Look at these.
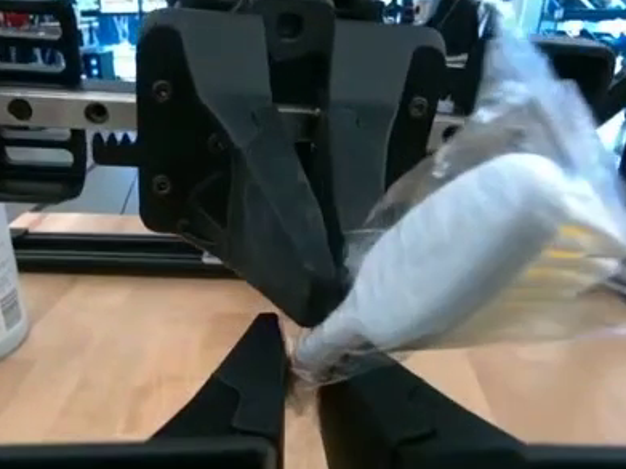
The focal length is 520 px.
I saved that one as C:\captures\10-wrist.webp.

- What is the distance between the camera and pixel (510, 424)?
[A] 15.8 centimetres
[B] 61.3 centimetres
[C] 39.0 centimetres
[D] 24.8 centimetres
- [C]
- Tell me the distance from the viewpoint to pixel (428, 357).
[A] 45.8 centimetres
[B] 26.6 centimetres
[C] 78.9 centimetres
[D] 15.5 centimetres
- [A]
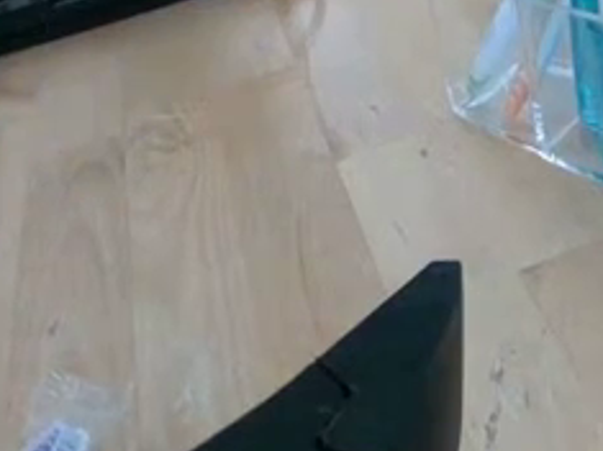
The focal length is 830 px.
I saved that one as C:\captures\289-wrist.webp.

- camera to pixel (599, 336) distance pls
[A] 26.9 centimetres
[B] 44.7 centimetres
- [A]
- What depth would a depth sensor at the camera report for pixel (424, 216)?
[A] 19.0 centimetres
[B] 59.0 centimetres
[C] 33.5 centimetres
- [C]
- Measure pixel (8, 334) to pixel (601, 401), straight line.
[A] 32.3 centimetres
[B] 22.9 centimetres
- [B]
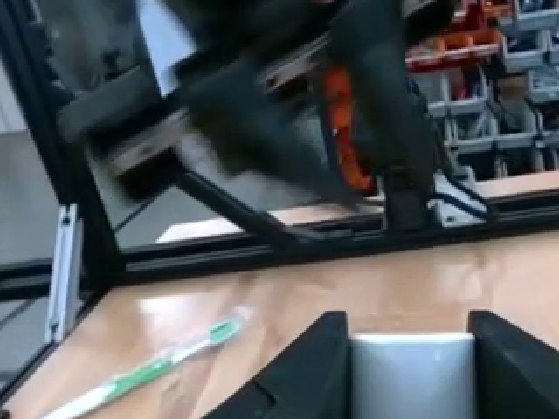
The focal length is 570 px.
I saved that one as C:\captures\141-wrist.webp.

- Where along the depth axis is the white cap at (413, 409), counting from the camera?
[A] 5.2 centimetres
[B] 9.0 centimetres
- [B]
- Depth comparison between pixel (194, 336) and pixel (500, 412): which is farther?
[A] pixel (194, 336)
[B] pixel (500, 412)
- [A]
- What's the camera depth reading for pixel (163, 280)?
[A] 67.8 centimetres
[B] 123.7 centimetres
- [A]
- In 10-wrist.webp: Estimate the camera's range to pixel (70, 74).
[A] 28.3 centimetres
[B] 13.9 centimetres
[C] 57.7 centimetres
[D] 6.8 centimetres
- [B]
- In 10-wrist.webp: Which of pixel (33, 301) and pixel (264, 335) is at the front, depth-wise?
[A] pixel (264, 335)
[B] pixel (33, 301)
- [A]
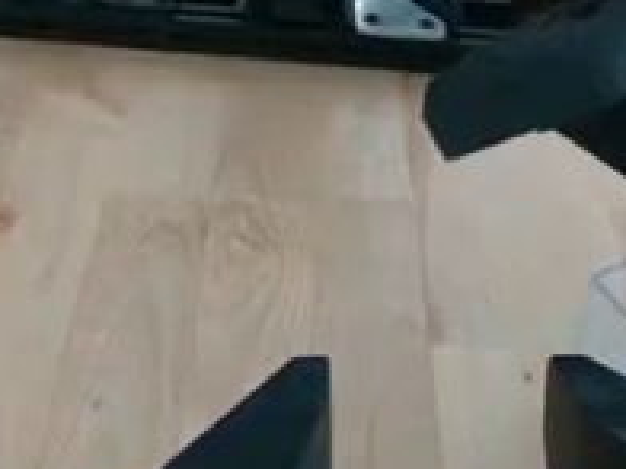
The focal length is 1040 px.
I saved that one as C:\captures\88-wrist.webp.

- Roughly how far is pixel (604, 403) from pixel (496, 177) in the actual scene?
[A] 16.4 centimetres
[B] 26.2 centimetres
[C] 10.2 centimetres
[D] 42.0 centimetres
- [D]
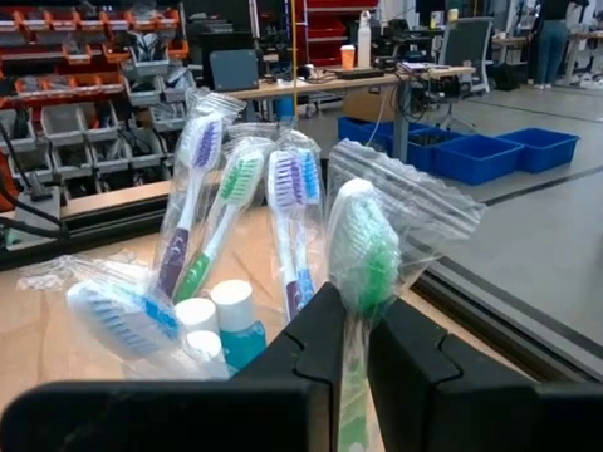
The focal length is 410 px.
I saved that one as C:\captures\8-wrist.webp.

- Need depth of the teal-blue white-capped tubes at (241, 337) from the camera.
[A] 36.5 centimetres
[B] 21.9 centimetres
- [B]
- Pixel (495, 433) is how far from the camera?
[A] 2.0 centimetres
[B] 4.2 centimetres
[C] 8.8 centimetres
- [B]
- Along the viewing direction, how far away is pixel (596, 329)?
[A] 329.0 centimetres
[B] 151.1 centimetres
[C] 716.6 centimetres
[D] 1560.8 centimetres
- [B]
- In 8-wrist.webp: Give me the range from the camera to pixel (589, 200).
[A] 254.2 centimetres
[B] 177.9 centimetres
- [A]
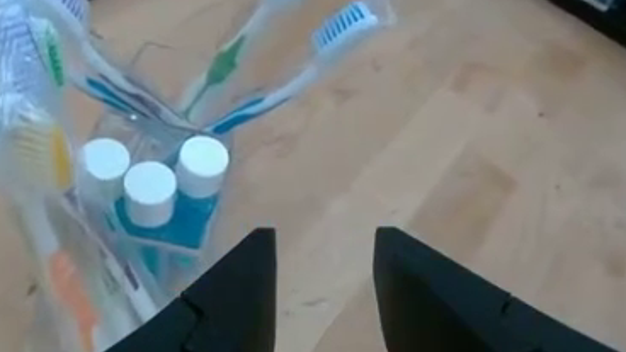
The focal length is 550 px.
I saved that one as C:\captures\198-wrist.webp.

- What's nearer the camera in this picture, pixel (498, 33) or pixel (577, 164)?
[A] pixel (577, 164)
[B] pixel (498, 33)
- [A]
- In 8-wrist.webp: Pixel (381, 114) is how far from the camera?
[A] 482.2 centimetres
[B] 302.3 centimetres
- [B]
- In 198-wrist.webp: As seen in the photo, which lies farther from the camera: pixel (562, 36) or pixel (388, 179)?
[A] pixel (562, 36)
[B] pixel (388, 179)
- [A]
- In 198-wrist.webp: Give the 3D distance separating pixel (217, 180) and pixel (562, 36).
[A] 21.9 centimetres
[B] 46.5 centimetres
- [B]
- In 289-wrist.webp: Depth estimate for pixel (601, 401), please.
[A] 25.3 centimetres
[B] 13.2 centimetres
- [A]
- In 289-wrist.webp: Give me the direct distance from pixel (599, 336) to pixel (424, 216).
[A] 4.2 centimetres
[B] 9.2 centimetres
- [B]
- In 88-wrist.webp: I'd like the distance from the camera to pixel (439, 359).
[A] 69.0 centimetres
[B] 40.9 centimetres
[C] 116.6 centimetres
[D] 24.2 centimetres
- [B]
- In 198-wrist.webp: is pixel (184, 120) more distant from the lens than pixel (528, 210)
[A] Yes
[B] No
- [B]
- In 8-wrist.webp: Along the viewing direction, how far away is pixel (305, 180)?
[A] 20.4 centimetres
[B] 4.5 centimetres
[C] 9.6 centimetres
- [A]
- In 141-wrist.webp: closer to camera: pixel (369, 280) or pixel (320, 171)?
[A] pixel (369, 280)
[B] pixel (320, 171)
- [B]
